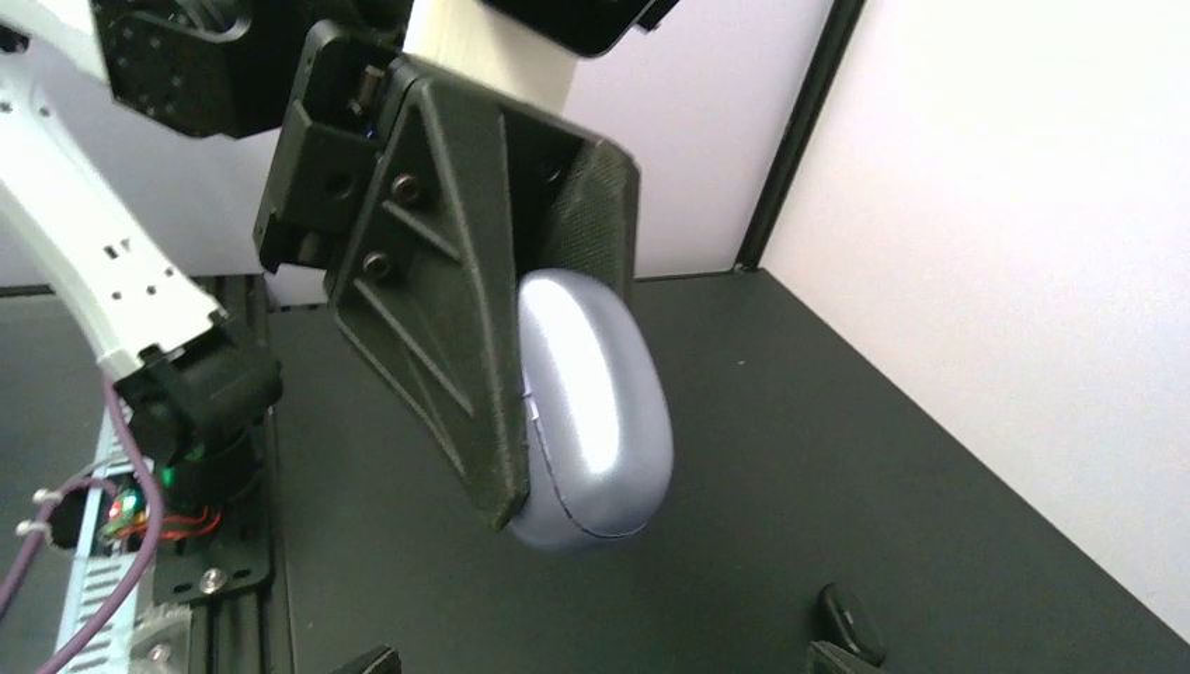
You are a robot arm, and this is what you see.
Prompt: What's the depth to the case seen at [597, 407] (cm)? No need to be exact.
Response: 12 centimeters

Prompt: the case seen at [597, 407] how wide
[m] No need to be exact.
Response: 0.03 meters

